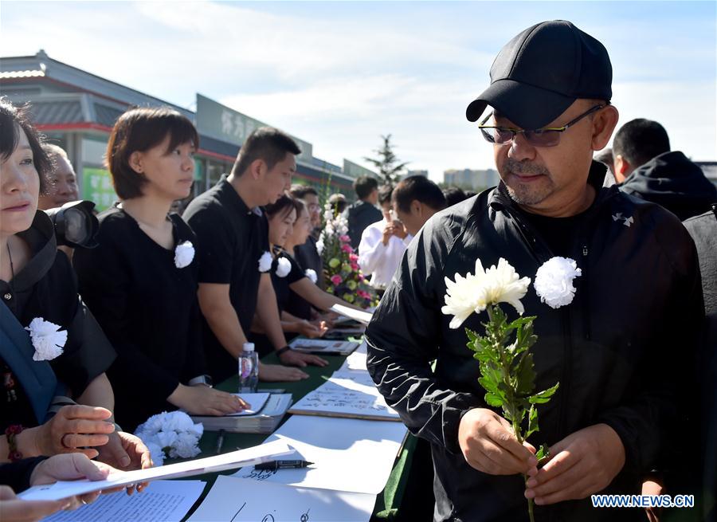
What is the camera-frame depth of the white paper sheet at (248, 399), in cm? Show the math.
Opposite edges: (228, 414), (270, 393)
True span across the line of sight ≈ 20.2 cm
Span in the image = √((270 - 228)² + (414 - 393)²) = 47 px
Focal length ≈ 560 px
Distance from the camera = focal length · true span / span in the image = 560 · 20.2 / 47 = 240.7 cm
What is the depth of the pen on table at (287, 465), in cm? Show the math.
Opposite edges: (254, 467), (312, 462)
True span across the line of sight ≈ 19.6 cm
Span in the image = √((312 - 254)² + (467 - 462)²) = 58 px
Distance from the camera = focal length · true span / span in the image = 560 · 19.6 / 58 = 189.2 cm
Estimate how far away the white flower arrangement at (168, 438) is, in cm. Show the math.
Opposite edges: (134, 433), (203, 433)
True span across the line of sight ≈ 24.4 cm
Span in the image = 203 - 134 = 69 px
Distance from the camera = focal length · true span / span in the image = 560 · 24.4 / 69 = 198.0 cm
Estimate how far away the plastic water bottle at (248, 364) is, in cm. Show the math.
Opposite edges: (248, 341), (248, 393)
True span across the line of sight ≈ 25.4 cm
Span in the image = 393 - 341 = 52 px
Distance from the camera = focal length · true span / span in the image = 560 · 25.4 / 52 = 273.5 cm
